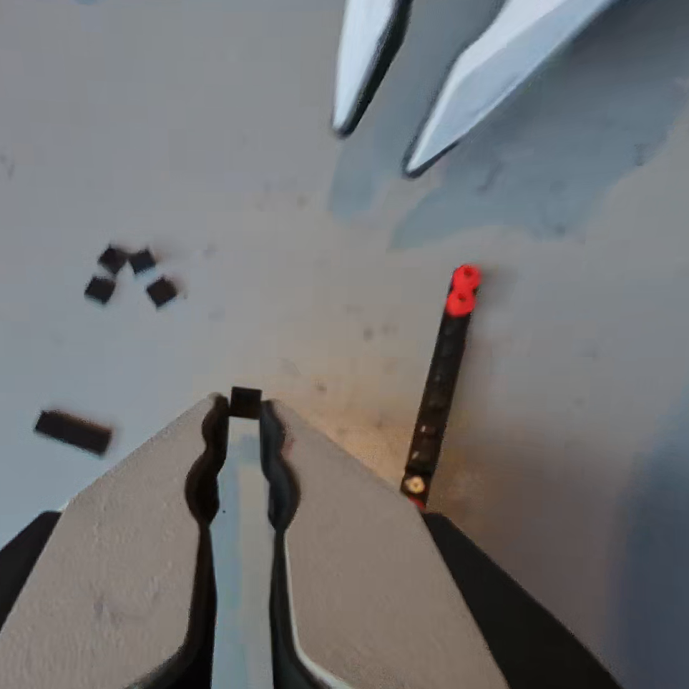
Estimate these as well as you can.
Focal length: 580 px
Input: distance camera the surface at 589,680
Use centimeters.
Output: It's about 6.8 cm away.
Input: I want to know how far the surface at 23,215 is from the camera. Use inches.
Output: Around 7.9 in.
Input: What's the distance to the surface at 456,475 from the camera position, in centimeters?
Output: Looks like 16.6 cm.
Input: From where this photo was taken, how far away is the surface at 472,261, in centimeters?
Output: 19.5 cm, roughly.
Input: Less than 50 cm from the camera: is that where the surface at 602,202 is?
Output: yes
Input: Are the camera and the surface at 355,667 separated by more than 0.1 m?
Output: no
